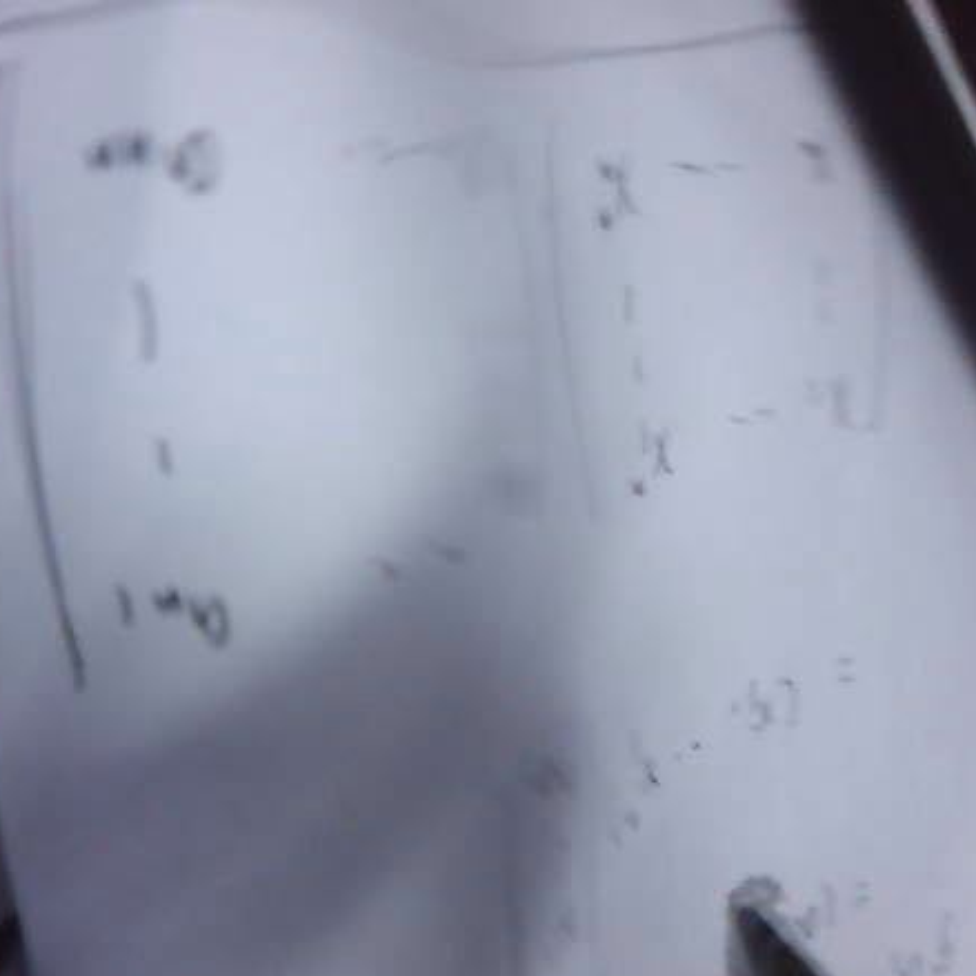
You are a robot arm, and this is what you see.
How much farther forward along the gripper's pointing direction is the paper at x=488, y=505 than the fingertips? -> About 2.6 cm.
